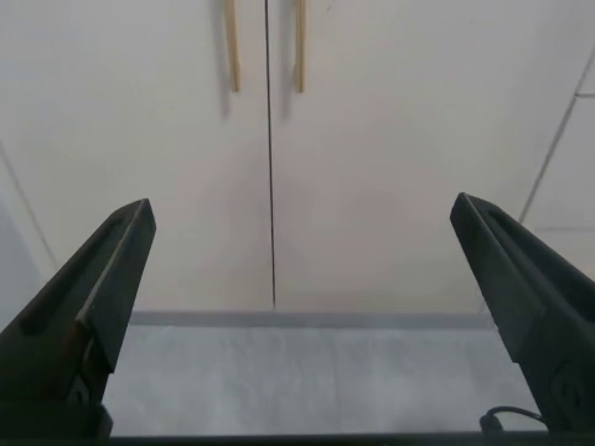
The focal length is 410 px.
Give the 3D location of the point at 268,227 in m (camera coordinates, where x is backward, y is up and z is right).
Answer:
(-0.682, -0.007, -0.051)

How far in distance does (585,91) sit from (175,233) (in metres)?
0.633

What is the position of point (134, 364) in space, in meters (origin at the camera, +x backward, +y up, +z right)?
(-0.837, -0.303, -0.348)

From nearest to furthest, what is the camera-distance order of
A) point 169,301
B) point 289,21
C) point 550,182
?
point 289,21
point 550,182
point 169,301

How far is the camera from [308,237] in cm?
69.9

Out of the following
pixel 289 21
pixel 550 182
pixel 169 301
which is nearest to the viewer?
pixel 289 21

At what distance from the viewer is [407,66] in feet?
1.710

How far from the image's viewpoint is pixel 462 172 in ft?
2.045

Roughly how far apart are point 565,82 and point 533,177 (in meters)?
0.146

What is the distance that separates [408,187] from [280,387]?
0.471m

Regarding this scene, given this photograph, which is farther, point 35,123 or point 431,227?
point 431,227

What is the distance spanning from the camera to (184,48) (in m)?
0.497

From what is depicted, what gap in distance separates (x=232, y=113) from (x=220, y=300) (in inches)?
15.57

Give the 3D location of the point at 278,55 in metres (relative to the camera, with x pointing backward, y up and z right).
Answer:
(-0.507, 0.210, -0.025)

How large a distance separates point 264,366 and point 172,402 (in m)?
0.196

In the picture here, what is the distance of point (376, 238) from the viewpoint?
704 millimetres

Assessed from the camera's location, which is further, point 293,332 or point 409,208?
point 293,332

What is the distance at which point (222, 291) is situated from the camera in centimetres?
78.2

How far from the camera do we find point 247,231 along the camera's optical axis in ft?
2.252

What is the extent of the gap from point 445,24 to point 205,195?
403 mm

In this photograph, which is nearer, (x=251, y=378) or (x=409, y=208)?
(x=409, y=208)

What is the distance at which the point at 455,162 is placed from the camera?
612mm

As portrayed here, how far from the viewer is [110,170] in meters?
0.601
